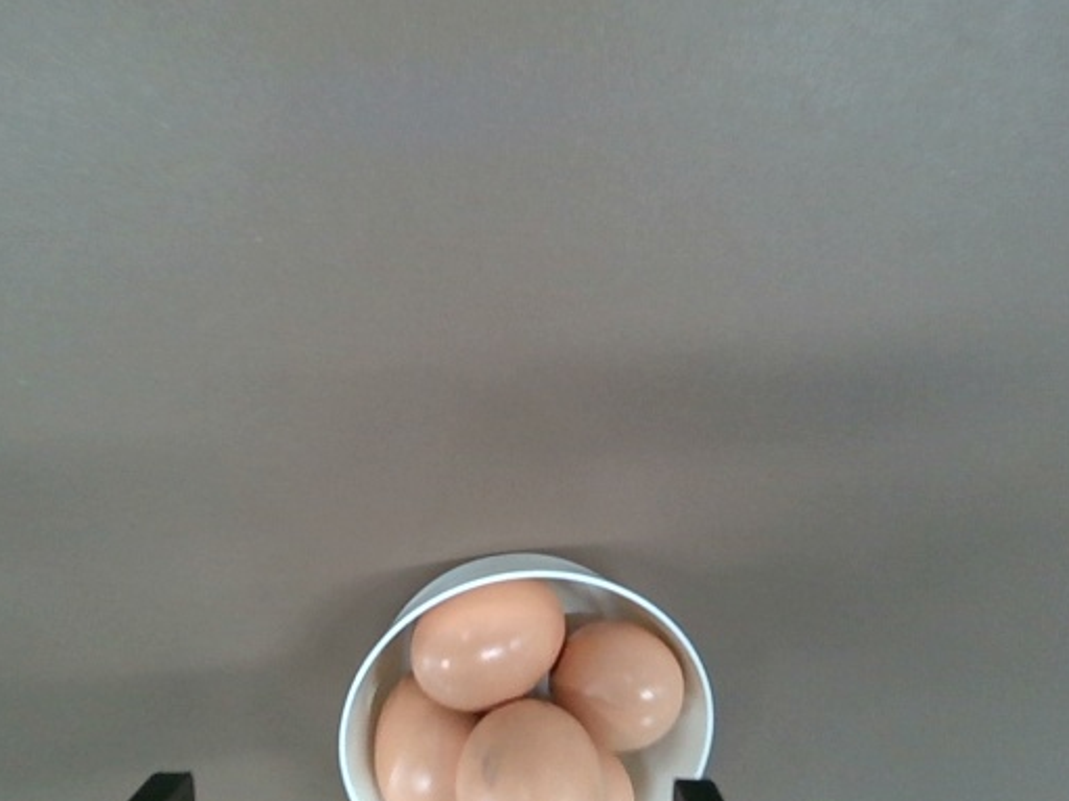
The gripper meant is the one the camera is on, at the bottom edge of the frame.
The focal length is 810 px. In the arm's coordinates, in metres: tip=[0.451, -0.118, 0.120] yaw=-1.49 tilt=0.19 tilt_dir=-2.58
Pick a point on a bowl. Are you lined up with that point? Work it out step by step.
Bowl: at (588, 597)
Going straight down, the gripper lands at: (431, 626)
Error right in the picture ≈ 0.052 m
Error up in the picture ≈ -0.001 m
Picture right, in the arm's axes = (cos(yaw), sin(yaw)) = (cos(-1.49), sin(-1.49)) = (0.081, -0.997)
Picture up, in the arm's axes = (-sin(yaw), cos(yaw)) = (0.997, 0.081)
Move = error right × picture right + error up × picture up = 0.052 × (0.081, -0.997) + (-0.001) × (0.997, 0.081) = (0.003, -0.052) m
New position = tip + move = (0.451, -0.118) + (0.003, -0.052) = (0.454, -0.170) m
Length of the move = √(0.003² + (-0.052)²) = 0.052 m
Lined up (within 0.02 m)? 0.052 ≥ 0.02, so no
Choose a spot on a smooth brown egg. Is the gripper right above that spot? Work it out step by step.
Smooth brown egg: at (618, 799)
Going straight down, the gripper lands at: (431, 626)
Error right in the picture ≈ 0.058 m
Error up in the picture ≈ -0.063 m
Picture right, in the arm's axes = (cos(yaw), sin(yaw)) = (cos(-1.49), sin(-1.49)) = (0.081, -0.997)
Picture up, in the arm's axes = (-sin(yaw), cos(yaw)) = (0.997, 0.081)
Move = error right × picture right + error up × picture up = 0.058 × (0.081, -0.997) + (-0.063) × (0.997, 0.081) = (-0.058, -0.063) m
New position = tip + move = (0.451, -0.118) + (-0.058, -0.063) = (0.393, -0.181) m
Length of the move = √((-0.058)² + (-0.063)²) = 0.086 m
Lined up (within 0.02 m)? 0.086 ≥ 0.02, so no
